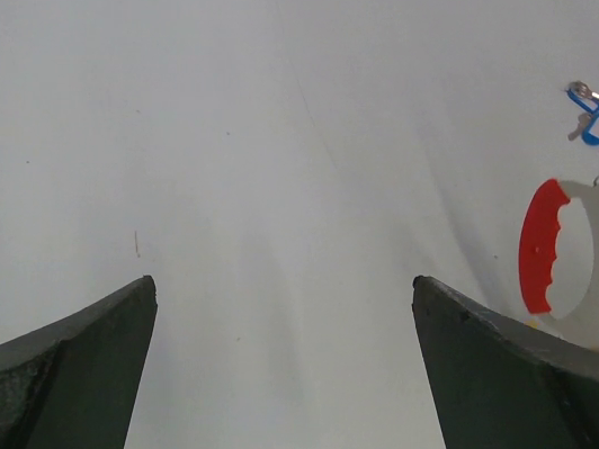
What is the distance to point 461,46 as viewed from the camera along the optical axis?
0.541 meters

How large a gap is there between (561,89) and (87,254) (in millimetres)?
554

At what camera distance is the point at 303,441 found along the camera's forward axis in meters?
0.339

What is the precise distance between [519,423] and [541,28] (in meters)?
0.626

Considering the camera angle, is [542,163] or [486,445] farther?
[542,163]

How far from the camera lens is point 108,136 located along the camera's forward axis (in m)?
0.430

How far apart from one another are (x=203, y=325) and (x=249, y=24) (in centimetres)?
35.2

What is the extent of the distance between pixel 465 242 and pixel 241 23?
350mm

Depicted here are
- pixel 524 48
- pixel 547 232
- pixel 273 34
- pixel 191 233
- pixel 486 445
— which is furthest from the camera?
pixel 524 48

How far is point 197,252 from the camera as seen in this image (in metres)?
0.392

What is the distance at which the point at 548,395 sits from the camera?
2.93 inches

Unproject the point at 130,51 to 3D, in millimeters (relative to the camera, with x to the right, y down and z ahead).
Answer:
(-185, -189, 478)

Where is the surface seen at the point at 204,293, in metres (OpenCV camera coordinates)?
(-0.083, 0.059, 0.377)

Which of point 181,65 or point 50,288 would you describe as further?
point 181,65

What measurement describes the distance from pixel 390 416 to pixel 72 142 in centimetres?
38.5

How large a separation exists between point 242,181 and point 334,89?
156 mm

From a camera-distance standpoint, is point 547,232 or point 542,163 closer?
point 547,232

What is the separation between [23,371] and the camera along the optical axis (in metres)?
0.074

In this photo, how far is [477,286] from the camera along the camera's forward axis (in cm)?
41.5

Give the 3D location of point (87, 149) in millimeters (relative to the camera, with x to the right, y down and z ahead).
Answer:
(-206, -73, 422)

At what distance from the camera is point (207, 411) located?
33.8 centimetres

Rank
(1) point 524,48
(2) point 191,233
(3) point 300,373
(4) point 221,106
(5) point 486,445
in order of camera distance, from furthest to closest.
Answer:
(1) point 524,48 > (4) point 221,106 > (2) point 191,233 > (3) point 300,373 > (5) point 486,445

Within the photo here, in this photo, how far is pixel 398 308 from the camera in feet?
1.296
